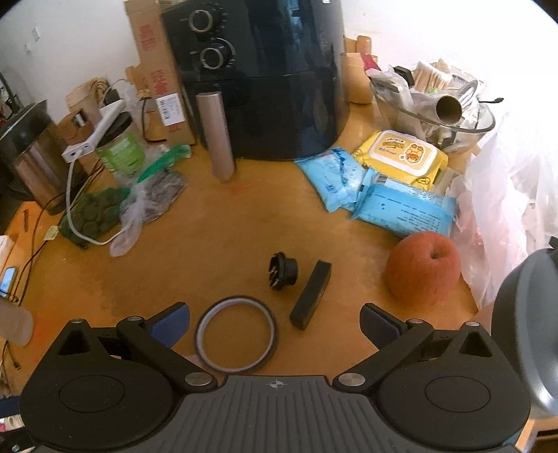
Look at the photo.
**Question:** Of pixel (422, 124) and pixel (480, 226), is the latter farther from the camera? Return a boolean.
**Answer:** False

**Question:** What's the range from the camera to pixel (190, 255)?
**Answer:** 13.0 inches.

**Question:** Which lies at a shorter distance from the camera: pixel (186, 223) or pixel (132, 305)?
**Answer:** Pixel (132, 305).

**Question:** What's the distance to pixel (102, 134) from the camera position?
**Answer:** 13.8 inches.

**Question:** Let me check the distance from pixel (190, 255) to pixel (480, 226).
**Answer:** 13.1 inches.

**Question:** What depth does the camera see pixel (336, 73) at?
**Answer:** 12.5 inches.

